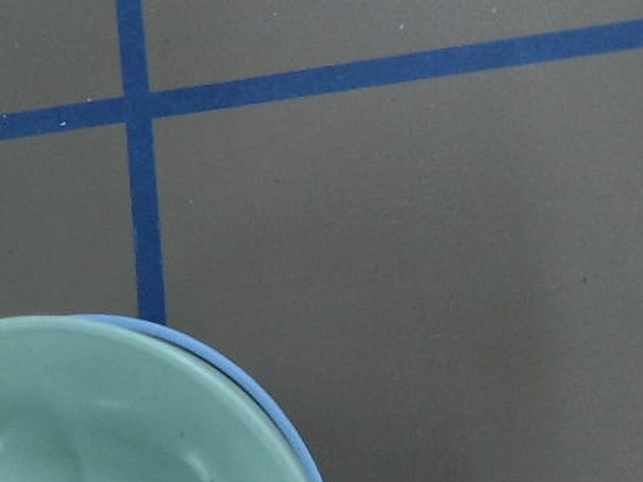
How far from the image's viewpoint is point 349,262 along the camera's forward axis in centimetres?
23.3

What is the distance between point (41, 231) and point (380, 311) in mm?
126

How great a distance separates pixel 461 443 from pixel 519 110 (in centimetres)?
11.4

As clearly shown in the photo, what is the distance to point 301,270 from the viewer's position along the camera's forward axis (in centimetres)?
23.4

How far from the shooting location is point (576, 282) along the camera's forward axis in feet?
0.749

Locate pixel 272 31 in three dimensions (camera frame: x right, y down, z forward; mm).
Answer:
(-18, -76, 245)

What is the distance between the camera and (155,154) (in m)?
0.242

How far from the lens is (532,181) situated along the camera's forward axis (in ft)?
0.765

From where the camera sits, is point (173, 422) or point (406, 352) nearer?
point (173, 422)

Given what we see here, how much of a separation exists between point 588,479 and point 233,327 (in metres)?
0.125

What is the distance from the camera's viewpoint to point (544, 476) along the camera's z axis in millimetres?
221

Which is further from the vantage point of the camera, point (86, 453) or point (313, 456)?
point (313, 456)

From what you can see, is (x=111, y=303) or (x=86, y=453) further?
(x=111, y=303)

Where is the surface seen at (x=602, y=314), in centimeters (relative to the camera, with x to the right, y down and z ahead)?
(9.2, 2.4, 22.6)

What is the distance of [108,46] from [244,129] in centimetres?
6.2

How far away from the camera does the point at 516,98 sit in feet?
0.777

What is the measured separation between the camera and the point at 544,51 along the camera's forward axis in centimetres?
23.8
